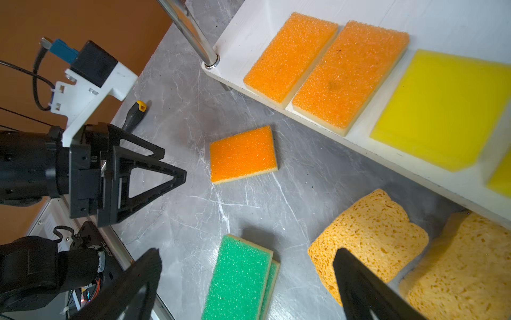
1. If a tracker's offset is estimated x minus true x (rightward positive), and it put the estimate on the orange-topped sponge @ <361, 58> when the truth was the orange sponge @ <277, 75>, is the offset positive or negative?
positive
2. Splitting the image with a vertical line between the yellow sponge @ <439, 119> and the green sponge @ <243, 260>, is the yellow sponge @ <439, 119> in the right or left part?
right
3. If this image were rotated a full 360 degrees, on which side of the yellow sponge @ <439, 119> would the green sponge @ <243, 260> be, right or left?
left
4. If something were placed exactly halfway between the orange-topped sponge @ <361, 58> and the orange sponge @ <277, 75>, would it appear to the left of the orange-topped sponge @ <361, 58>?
yes
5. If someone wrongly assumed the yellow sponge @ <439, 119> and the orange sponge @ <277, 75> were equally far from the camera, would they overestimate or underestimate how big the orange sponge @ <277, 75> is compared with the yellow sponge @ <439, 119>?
underestimate
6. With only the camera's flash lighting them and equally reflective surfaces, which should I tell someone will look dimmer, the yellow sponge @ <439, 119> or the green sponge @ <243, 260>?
the green sponge
